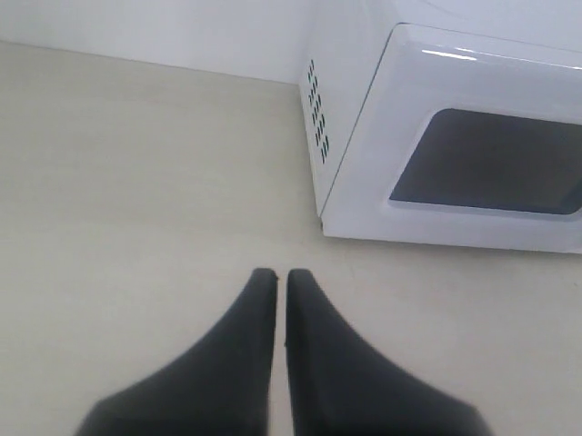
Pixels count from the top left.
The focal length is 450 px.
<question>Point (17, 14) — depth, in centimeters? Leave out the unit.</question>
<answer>60.4</answer>
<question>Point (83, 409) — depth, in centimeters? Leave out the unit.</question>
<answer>35.4</answer>
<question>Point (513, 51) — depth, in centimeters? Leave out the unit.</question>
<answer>35.1</answer>
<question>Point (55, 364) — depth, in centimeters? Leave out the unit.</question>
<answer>37.2</answer>
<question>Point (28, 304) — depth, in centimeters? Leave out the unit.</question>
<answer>40.1</answer>
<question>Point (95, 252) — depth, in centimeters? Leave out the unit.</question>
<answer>44.7</answer>
